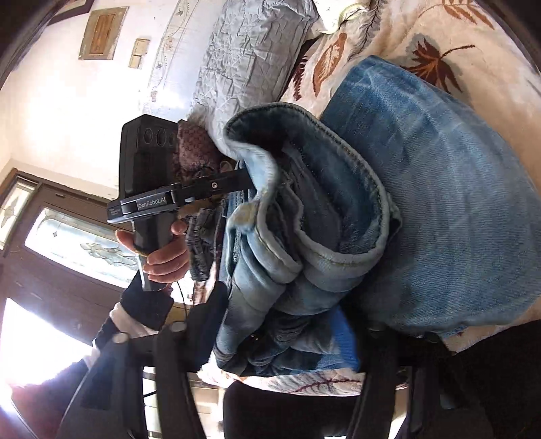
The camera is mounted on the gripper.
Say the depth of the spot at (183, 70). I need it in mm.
671 mm.
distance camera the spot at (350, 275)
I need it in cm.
7.5 cm.
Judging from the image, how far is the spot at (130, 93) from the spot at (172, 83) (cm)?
28.5 cm.
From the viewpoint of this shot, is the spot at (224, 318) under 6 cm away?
Nope.
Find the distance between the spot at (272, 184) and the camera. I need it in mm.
87 mm.
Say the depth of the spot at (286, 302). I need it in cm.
9.3 cm.
